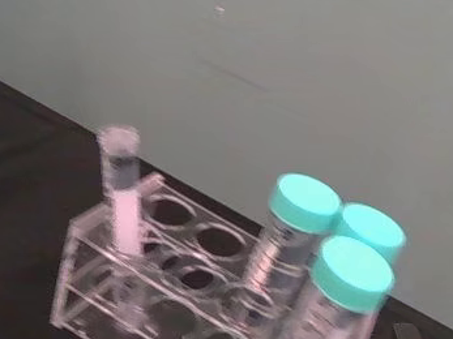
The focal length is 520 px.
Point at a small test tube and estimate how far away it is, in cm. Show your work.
Location: (116, 138)
Edges: (117, 126), (122, 253)
Apparent size = sqrt((122 - 117)**2 + (253 - 126)**2) = 127 px
Physical size ~ 6.5 cm
Depth = focal length * physical size / apparent size = 520 * 6.5 / 127 = 26.6 cm
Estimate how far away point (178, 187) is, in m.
0.456
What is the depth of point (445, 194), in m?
0.727
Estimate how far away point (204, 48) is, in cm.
78.9
